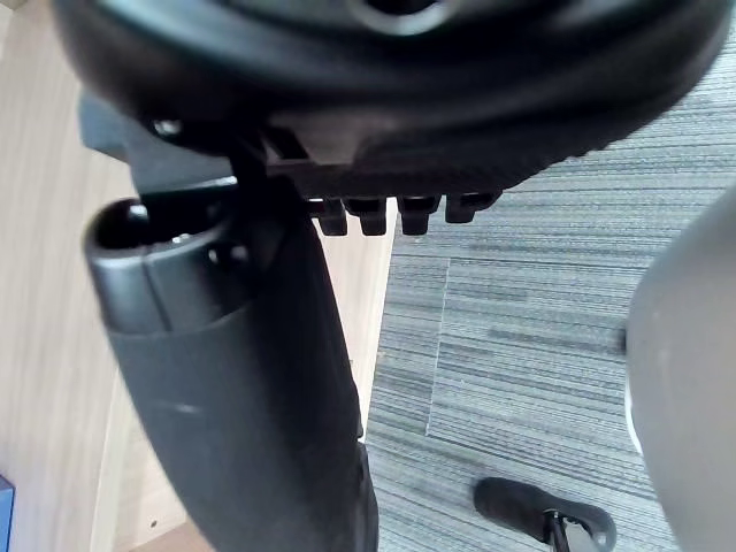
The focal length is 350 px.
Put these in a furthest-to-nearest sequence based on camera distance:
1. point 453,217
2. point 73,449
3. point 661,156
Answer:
1. point 661,156
2. point 73,449
3. point 453,217

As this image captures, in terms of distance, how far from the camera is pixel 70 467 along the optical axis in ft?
0.844

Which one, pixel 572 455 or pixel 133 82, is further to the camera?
pixel 572 455

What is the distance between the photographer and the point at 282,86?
43 mm

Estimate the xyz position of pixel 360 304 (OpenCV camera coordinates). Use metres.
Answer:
(-0.027, 0.042, 0.633)

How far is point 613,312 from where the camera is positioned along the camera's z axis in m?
0.507

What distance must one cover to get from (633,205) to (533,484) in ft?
1.459

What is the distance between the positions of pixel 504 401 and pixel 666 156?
0.436 metres

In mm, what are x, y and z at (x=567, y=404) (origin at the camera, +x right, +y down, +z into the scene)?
(287, 184, 519)

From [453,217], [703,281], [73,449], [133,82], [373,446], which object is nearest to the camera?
[133,82]

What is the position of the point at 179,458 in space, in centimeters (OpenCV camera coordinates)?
(-3.4, 3.1, 6.0)

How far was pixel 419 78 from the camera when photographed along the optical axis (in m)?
0.043

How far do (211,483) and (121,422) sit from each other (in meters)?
0.263

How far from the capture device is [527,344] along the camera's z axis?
551 millimetres

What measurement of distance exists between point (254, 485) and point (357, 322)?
565mm

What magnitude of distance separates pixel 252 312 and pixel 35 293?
376mm

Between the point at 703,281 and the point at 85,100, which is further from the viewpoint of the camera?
the point at 703,281

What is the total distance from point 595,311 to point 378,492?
1.572 ft

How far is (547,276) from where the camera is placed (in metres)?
0.548

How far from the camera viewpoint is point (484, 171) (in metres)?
0.066

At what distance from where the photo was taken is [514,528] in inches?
20.76

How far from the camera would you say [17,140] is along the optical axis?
33.7 cm

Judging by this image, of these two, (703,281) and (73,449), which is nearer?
(703,281)
